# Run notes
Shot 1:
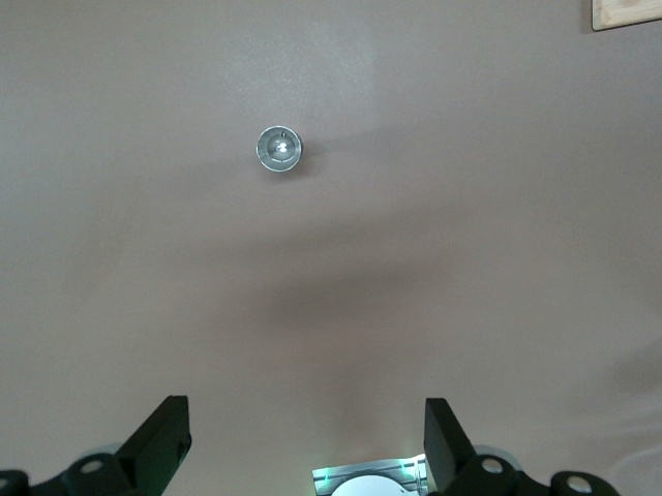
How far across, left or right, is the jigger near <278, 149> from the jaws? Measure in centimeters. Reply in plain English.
About 6.4 centimeters left, I think.
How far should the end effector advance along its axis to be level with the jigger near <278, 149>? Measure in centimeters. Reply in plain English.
Approximately 38.0 centimeters.
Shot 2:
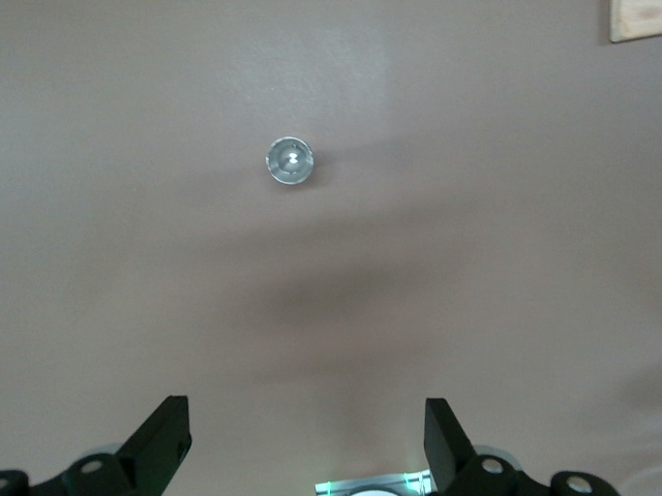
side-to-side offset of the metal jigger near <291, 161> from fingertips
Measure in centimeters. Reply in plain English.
4.4 centimeters left.
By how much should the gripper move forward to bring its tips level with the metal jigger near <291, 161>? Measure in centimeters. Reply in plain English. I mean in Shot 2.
Looks like 34.7 centimeters.
